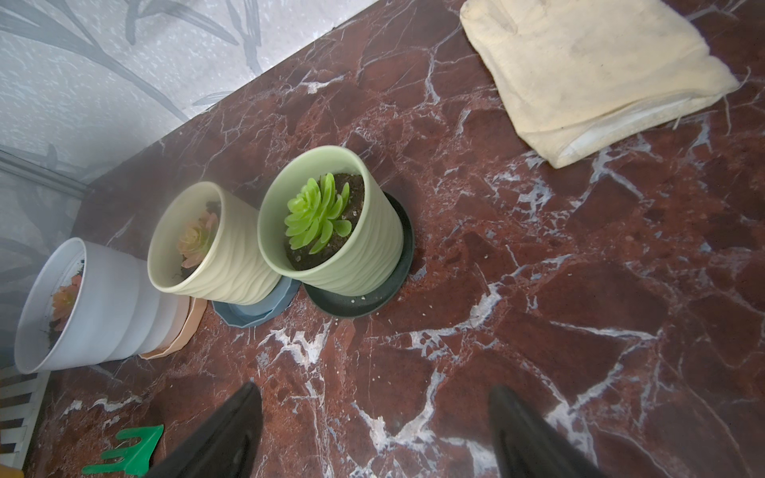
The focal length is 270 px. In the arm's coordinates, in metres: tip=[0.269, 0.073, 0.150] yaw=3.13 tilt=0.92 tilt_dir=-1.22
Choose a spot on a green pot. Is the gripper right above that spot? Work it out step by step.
Green pot: pixel (359, 247)
Where the gripper would land: (450, 372)
Error right in the picture ~ -0.040 m
Error up in the picture ~ 0.078 m
Picture right, in the arm's axes = (cos(yaw), sin(yaw)) = (cos(3.13), sin(3.13)) = (-1.000, 0.012)
Picture up, in the arm's axes = (-sin(yaw), cos(yaw)) = (-0.012, -1.000)
Move = error right * picture right + error up * picture up = -0.040 * (-1.000, 0.012) + 0.078 * (-0.012, -1.000) = (0.039, -0.078) m
Goal = tip + move = (0.269, 0.073) + (0.039, -0.078) = (0.308, -0.005) m
Length of the move = sqrt(0.039**2 + (-0.078)**2) = 0.087 m
Lined up (within 0.02 m)? 0.087 >= 0.02, so no
